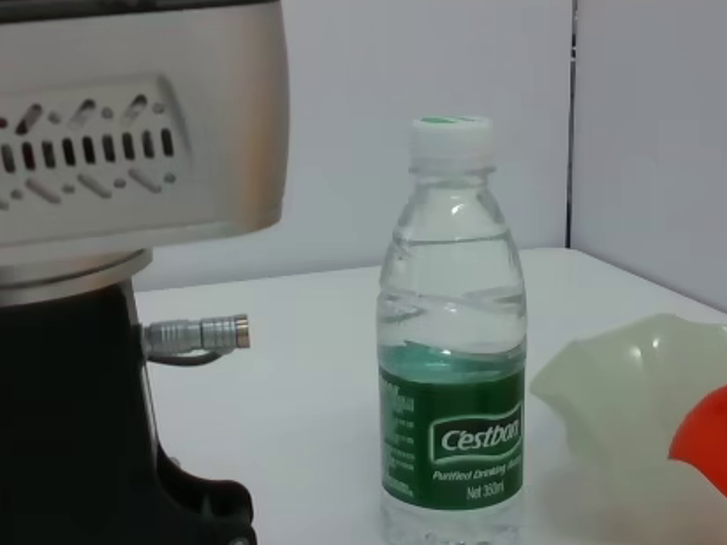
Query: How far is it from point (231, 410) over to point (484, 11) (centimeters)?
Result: 42.8 cm
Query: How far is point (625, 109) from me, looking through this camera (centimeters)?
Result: 83.7 cm
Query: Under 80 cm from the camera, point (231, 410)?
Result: yep
